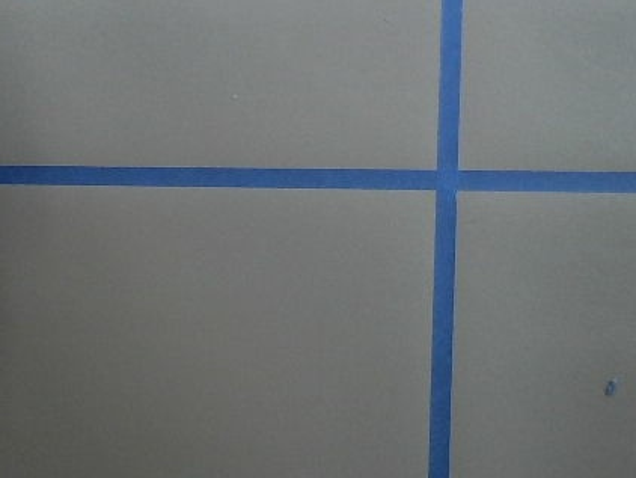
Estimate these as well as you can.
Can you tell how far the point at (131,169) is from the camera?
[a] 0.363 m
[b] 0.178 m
a

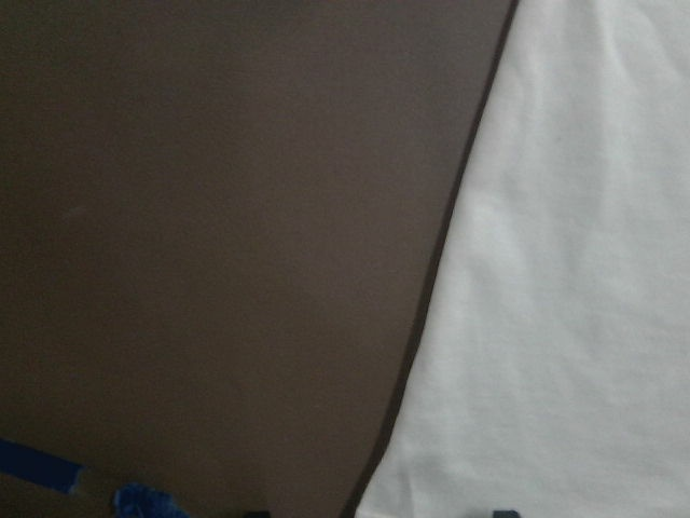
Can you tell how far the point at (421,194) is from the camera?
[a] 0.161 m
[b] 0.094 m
a

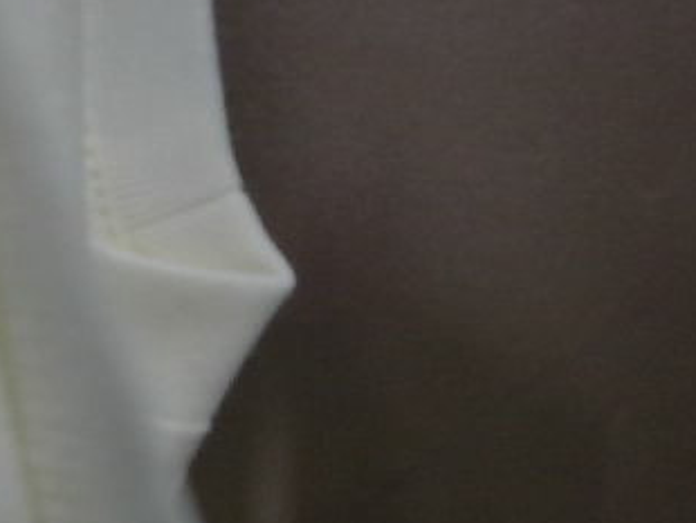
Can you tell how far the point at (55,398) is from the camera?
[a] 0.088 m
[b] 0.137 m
b

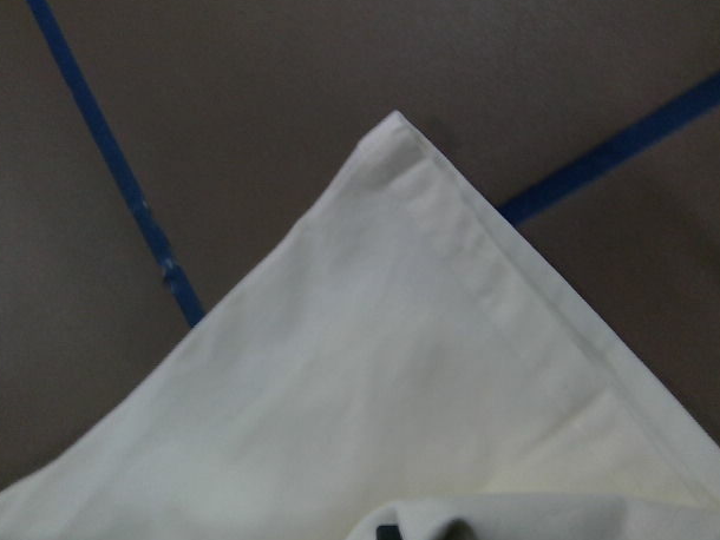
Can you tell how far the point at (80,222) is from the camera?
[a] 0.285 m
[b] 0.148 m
a

